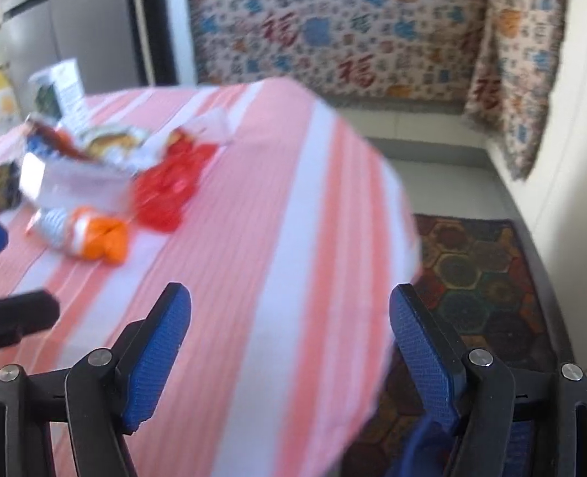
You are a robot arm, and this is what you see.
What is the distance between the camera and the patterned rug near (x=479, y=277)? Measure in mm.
768 millimeters.

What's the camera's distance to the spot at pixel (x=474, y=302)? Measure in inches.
28.2 inches.

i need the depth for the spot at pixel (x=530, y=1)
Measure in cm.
52.6 centimeters.

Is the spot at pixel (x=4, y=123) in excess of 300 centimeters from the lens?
No.

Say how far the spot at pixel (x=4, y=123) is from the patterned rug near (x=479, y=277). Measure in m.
2.213 meters.

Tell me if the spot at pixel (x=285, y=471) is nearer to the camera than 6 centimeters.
No.

